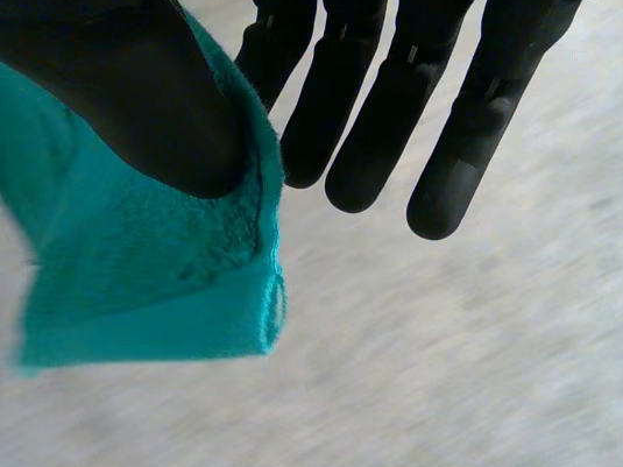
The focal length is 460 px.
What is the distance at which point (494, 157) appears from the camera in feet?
2.00

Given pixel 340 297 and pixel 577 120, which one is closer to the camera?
pixel 340 297

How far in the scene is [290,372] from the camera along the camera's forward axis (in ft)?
1.71

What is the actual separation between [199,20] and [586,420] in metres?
0.69

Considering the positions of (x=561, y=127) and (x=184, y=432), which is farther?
(x=561, y=127)

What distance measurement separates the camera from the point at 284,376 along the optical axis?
52.0cm

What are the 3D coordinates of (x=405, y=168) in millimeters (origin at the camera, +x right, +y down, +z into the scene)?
(118, -82, 580)

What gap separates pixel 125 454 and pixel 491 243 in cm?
49.3

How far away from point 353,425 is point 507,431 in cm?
19.6

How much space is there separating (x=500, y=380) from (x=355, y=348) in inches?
7.46

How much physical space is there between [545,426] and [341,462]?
26.3 cm

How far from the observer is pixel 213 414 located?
0.50 meters

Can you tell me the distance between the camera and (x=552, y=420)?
58.3cm

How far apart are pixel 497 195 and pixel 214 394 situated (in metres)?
0.43

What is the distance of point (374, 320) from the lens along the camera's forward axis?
1.804ft

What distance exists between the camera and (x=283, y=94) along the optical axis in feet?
1.83

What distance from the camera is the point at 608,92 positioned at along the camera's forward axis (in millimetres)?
659

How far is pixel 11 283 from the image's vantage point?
0.47 metres

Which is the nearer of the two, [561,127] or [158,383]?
[158,383]

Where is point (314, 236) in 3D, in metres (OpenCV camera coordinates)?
(0.004, 0.004, 0.545)

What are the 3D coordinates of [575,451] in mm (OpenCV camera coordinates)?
(329, 272, 585)
